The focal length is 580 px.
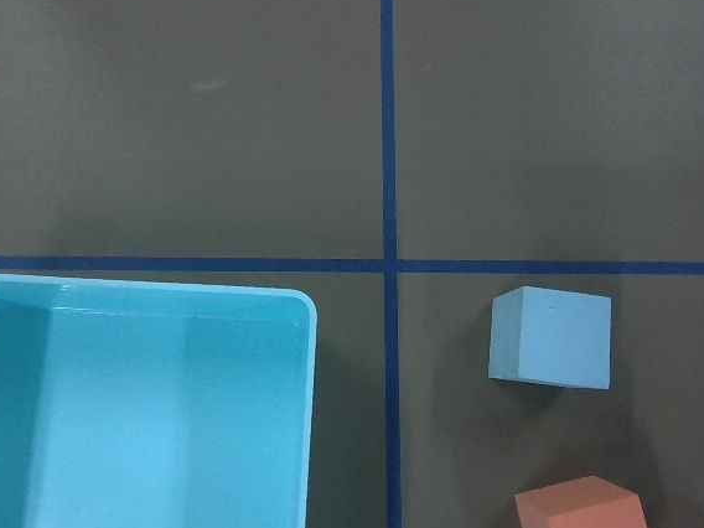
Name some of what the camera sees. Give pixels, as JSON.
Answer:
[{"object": "turquoise box", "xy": [303, 433]}]

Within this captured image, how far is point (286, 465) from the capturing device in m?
0.41

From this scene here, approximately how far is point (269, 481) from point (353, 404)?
0.08 m

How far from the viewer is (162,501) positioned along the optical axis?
39.7cm

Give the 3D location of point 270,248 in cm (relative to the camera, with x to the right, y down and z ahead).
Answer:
(-6.1, -1.2, 43.3)

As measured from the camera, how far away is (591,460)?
1.393ft

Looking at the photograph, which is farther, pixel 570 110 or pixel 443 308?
pixel 570 110

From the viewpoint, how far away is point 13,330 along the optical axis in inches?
16.07

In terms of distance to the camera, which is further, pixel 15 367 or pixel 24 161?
pixel 24 161

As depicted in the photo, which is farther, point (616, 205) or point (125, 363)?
point (616, 205)

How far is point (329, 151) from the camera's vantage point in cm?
44.8

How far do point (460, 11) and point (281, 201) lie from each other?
217 millimetres

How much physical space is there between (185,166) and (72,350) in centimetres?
15.7

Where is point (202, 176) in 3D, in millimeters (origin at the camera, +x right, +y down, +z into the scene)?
(-114, -67, 438)

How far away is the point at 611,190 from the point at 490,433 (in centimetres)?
21.3

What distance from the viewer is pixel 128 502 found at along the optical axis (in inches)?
15.56

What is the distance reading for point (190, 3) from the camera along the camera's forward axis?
0.46m

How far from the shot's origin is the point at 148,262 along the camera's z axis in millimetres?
426
